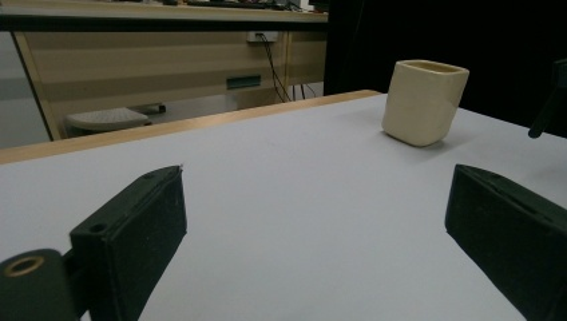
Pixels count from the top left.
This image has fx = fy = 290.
So how far is the point at [202, 210] from the point at [158, 109]?
A. 370.2 cm
B. 203.5 cm
B. 203.5 cm
Distance between the point at [265, 268] and the point at [472, 246] please
A. 11.3 cm
B. 15.8 cm
B. 15.8 cm
What's the depth to the point at [472, 246]?
A. 34.8 cm
B. 8.5 cm
C. 17.2 cm
B. 8.5 cm
